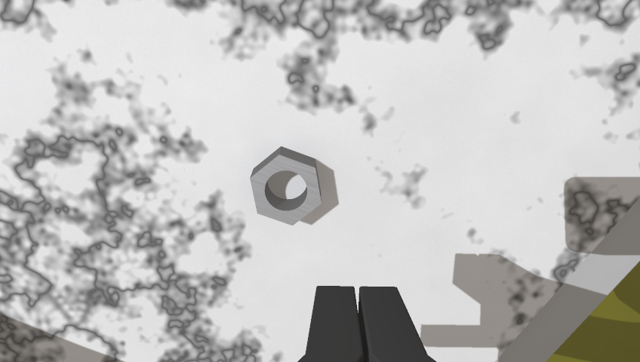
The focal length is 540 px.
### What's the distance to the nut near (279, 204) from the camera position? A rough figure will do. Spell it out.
twenty-two centimetres

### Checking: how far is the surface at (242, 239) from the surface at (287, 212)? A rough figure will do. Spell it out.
three centimetres

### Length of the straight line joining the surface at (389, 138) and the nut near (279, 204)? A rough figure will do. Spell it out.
five centimetres

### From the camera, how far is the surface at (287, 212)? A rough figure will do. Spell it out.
twenty-one centimetres

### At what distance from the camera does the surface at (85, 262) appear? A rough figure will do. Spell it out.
twenty-three centimetres

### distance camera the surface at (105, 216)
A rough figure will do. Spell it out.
twenty-three centimetres

